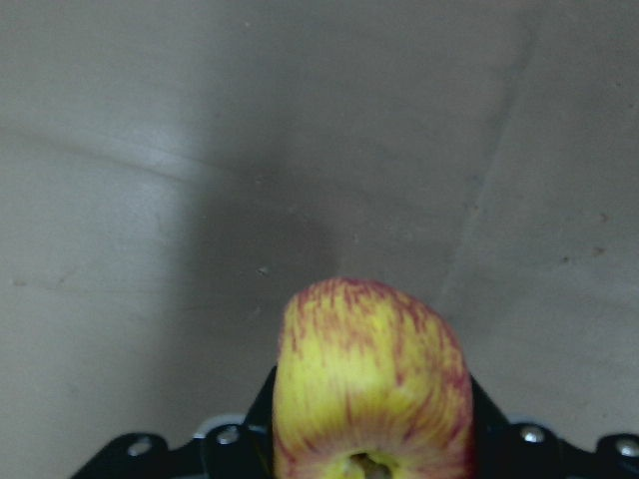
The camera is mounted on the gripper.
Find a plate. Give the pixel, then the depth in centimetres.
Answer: Not found
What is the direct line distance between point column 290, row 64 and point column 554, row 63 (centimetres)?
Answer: 10.6 centimeters
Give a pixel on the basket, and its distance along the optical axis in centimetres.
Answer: No basket in this image
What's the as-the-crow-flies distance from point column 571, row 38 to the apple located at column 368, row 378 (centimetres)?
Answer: 15.9 centimeters
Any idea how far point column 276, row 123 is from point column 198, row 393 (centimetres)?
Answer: 13.7 centimeters
